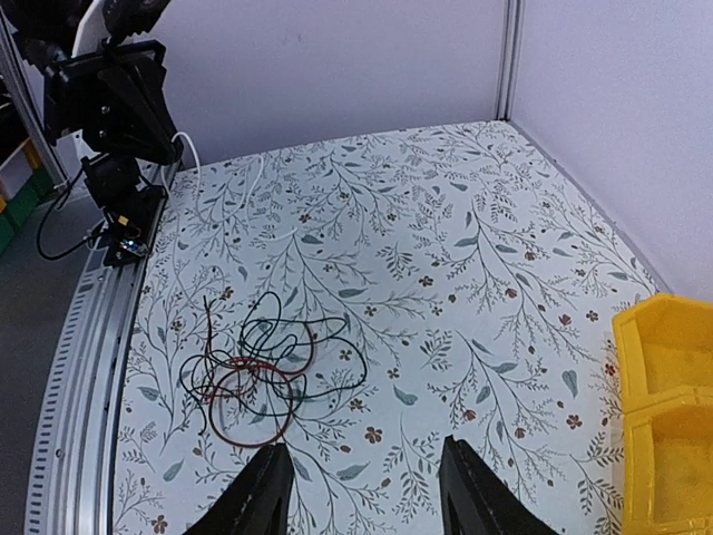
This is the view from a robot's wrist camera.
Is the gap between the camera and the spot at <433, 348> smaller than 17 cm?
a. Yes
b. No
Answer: b
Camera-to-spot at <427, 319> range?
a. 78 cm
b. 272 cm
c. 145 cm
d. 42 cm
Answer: d
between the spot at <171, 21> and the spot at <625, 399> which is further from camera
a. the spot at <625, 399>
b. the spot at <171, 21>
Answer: b
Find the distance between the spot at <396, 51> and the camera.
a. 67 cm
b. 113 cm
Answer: a
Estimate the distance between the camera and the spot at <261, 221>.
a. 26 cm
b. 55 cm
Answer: b
